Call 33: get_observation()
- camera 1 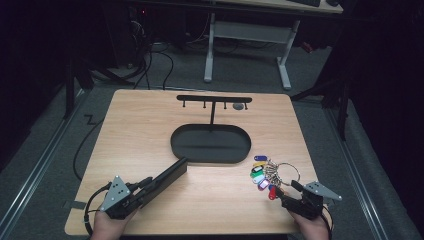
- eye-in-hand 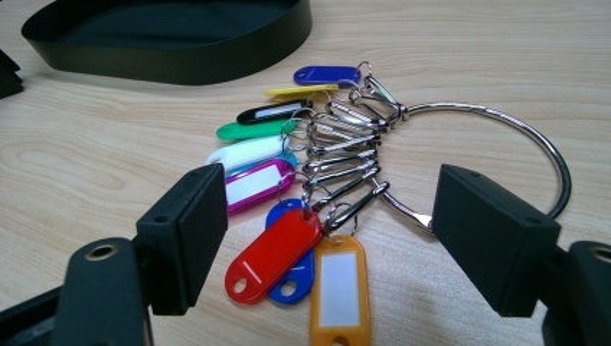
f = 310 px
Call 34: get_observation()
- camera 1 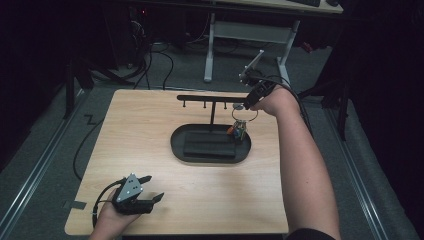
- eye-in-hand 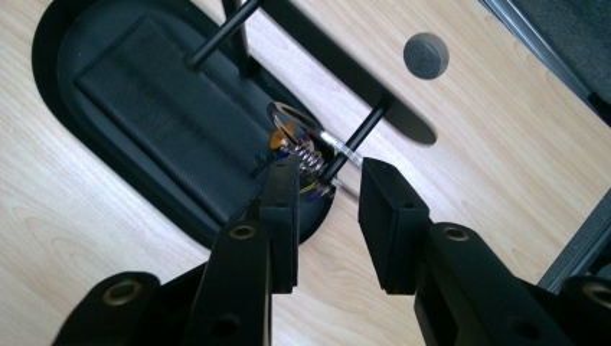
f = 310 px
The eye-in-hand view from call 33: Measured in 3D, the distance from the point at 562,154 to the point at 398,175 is 3.0 inches.
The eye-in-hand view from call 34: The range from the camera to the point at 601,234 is 40.0 inches.
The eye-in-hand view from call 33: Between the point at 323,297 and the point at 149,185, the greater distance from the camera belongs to the point at 149,185.
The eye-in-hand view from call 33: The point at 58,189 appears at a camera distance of 7.2 inches.
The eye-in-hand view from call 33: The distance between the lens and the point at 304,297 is 4.8 inches.
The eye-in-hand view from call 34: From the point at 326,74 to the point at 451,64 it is 5.2 inches.
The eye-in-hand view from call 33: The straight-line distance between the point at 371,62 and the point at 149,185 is 6.5 inches.
